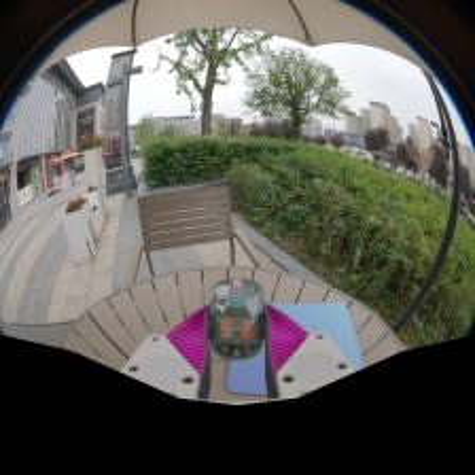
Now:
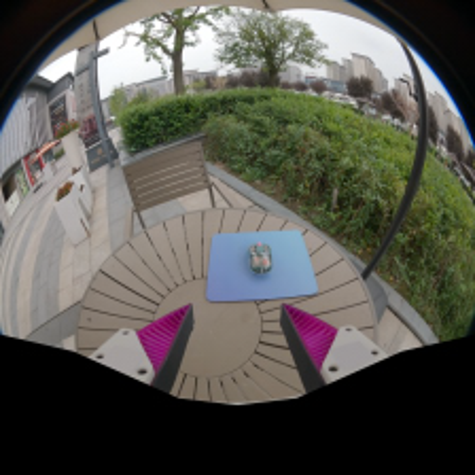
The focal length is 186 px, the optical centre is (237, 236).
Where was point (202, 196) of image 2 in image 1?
[219, 246]
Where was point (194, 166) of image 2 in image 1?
[215, 212]
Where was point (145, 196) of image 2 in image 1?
[157, 235]
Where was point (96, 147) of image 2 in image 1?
[116, 172]
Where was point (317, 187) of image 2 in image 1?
[338, 247]
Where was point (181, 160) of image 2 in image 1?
[203, 202]
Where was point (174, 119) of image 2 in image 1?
[198, 160]
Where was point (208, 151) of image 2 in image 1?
[228, 199]
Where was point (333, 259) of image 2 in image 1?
[379, 335]
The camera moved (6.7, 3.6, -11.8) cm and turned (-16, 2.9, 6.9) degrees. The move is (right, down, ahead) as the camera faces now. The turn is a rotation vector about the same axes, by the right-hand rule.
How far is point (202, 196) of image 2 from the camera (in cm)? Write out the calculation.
Same point in image 1: (219, 246)
Lens distortion: small
With the camera's turn undone = (219, 246) rotated by (16, -2.9, -6.9) degrees = (207, 196)
Shift in x = 207 - 202 = 5 px, too small to triangulate
Depth by eye ≈ 214.8 cm
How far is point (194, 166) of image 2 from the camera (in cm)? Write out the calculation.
Same point in image 1: (215, 212)
Lens distortion: too large to triangulate
Depth by eye ≈ 99.5 cm
